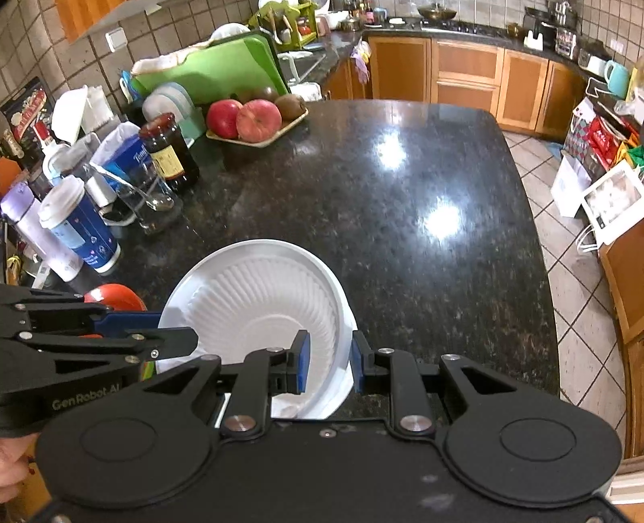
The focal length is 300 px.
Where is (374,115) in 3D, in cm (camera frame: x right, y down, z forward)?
(8.6, -29.6, 53.7)

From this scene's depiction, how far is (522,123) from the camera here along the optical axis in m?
2.09

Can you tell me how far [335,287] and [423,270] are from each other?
0.627ft

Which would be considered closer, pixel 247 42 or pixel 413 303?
pixel 413 303

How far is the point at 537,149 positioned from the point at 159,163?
9.174ft

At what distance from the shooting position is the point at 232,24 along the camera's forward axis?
0.97 metres

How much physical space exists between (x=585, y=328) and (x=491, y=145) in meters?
1.39

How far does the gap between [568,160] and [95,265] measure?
7.799 feet

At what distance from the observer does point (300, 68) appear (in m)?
1.26

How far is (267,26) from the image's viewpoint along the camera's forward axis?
1418 mm

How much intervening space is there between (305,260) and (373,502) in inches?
5.62

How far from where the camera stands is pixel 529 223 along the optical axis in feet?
1.10

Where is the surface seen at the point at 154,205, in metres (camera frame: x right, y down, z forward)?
(-0.275, -0.094, 0.407)

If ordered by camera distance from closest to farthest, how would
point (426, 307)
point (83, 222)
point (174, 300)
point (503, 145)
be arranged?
1. point (174, 300)
2. point (426, 307)
3. point (83, 222)
4. point (503, 145)

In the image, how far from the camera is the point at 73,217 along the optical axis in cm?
30.4

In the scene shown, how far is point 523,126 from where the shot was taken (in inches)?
83.06

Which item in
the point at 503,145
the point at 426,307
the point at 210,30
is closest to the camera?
the point at 426,307

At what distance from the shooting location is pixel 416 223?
1.170 feet

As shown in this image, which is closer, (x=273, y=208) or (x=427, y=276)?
(x=427, y=276)

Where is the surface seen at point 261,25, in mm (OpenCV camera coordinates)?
(-434, -1519, 1412)

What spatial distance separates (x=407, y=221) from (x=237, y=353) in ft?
0.85

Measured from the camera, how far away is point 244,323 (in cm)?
19.8

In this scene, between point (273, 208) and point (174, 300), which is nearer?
point (174, 300)
